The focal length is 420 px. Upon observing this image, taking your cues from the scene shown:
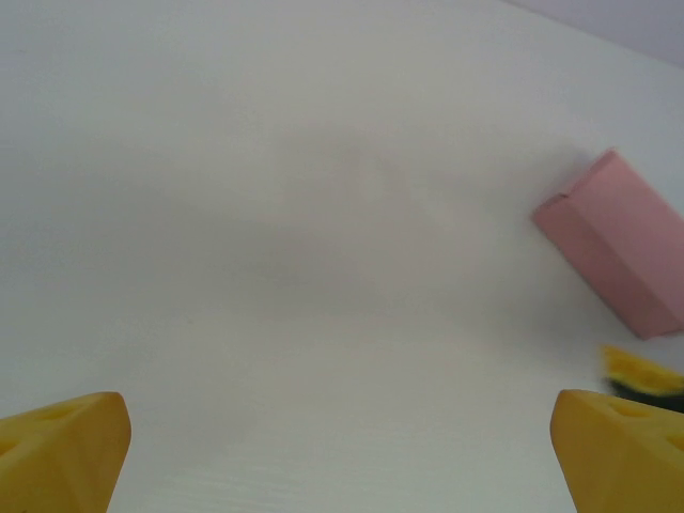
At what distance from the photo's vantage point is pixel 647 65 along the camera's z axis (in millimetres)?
552

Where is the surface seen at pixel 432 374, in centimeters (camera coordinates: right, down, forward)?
(7.0, 8.7, 30.9)

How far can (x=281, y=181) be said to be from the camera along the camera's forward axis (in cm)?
33.7

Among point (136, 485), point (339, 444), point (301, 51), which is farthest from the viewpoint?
point (301, 51)

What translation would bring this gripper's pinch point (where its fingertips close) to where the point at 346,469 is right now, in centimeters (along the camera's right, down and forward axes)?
(0.4, 10.3, 17.7)

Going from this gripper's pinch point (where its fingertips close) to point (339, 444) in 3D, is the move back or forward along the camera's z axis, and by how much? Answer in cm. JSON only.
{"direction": "forward", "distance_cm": 18.1}

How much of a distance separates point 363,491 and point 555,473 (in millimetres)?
148

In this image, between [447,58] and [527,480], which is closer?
[527,480]

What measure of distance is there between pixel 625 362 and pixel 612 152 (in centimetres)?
22.3

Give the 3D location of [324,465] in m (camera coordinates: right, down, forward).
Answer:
(-0.009, 0.134, 0.267)

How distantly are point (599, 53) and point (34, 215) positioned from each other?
2.100 ft

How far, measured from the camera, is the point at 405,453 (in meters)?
0.283

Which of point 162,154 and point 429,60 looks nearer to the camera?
point 162,154

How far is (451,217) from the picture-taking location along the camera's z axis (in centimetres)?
36.9

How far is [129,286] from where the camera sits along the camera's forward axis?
0.276 meters

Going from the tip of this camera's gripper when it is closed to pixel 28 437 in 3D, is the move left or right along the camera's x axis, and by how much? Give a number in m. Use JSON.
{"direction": "left", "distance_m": 0.055}

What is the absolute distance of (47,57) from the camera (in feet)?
1.065

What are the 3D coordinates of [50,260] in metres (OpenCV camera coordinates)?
(-0.187, 0.002, 0.270)

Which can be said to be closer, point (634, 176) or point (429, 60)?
point (634, 176)

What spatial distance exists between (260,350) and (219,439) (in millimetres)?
60

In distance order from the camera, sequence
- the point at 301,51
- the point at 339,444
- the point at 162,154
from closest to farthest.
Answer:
the point at 339,444 < the point at 162,154 < the point at 301,51

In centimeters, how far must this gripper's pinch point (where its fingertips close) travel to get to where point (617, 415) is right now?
5.3

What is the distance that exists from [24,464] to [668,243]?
1.405 ft

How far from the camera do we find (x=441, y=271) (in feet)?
1.132

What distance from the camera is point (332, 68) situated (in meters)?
0.400

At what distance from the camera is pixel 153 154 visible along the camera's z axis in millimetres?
317

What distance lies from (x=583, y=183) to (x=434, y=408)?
22.8 cm
